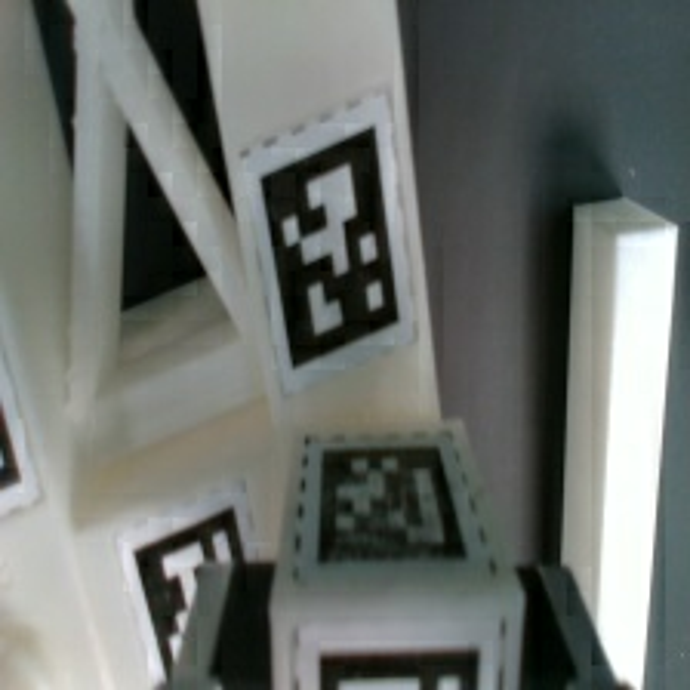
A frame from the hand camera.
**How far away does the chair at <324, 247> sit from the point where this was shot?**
Depth: 9.0 centimeters.

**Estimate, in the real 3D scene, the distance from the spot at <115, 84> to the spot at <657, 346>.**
Looks like 17.0 centimeters.

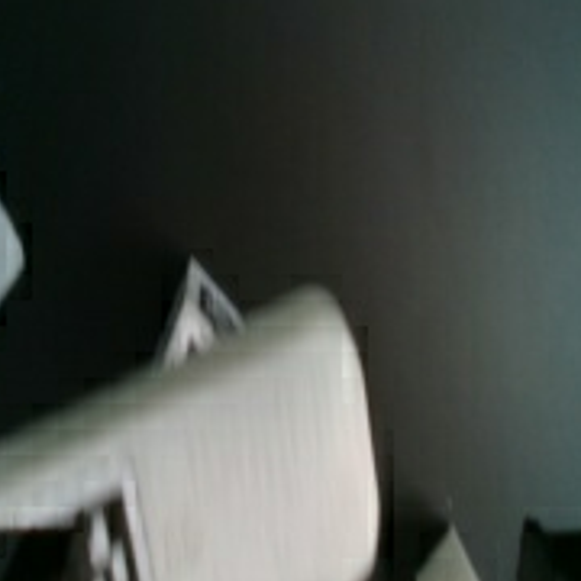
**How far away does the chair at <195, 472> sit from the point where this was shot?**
Depth: 10.7 centimeters.

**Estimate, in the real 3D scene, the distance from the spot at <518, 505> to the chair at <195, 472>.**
Looks like 17.1 centimeters.

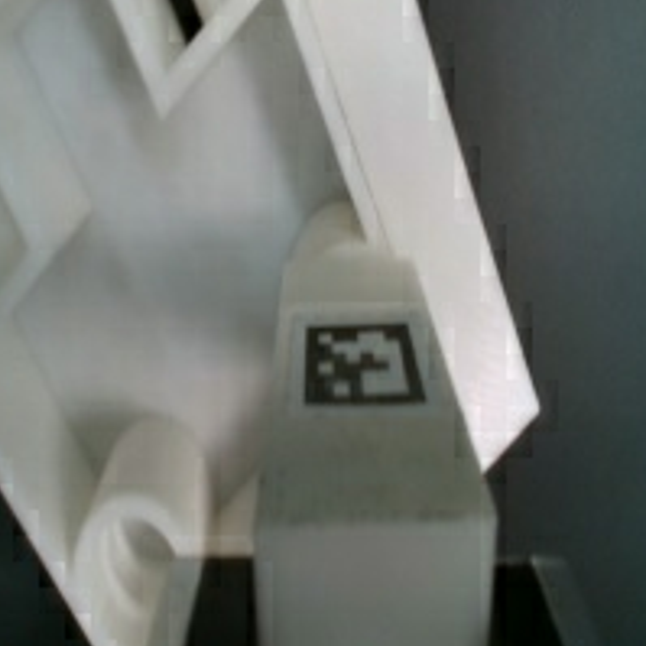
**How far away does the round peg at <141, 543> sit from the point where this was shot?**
Depth: 16.4 centimeters.

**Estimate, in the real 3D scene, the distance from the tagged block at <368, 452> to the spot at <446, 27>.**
Looks like 9.3 centimeters.

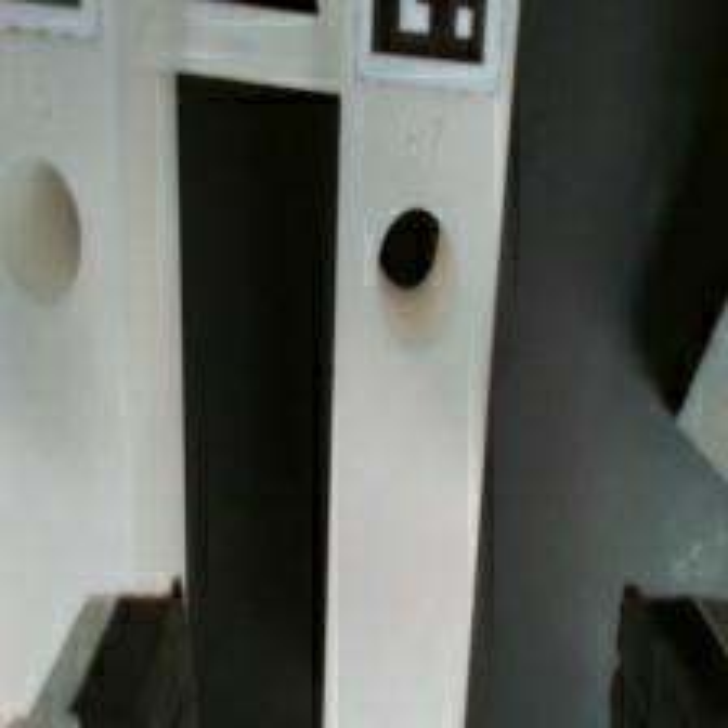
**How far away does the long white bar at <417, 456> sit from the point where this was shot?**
Depth: 10.2 centimeters.

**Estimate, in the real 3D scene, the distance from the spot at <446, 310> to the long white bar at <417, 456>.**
Looks like 1.7 centimeters.

